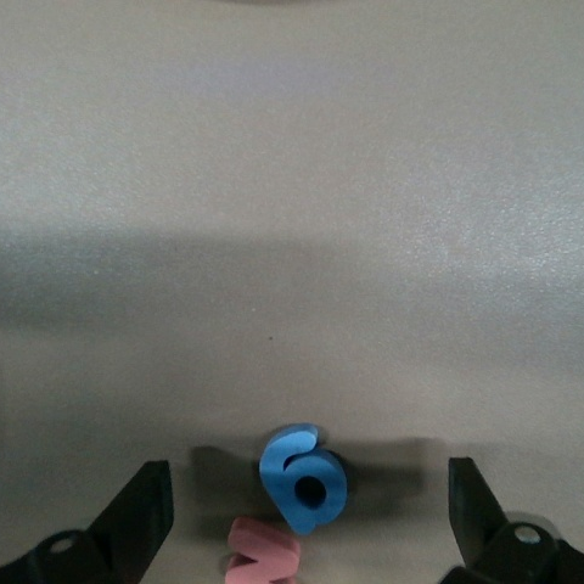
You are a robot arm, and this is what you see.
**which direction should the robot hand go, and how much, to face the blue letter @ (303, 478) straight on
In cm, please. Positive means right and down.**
[-0.2, 0.1]

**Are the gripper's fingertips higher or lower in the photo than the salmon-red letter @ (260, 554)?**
higher

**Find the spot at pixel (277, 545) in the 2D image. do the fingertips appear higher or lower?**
higher

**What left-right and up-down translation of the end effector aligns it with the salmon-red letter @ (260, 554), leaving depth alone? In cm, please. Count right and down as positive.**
[-1.6, 2.5]

